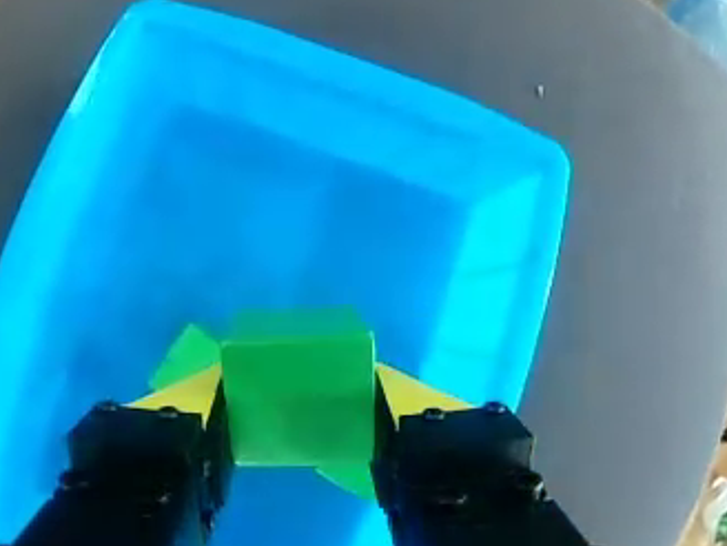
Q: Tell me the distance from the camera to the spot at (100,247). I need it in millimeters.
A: 179
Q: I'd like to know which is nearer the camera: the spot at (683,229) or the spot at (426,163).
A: spot at (426,163)
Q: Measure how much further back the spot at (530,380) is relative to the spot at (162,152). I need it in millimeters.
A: 31
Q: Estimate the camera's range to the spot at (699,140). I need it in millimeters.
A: 256
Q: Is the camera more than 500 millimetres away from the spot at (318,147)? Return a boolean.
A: false
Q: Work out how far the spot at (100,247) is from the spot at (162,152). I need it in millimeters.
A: 51
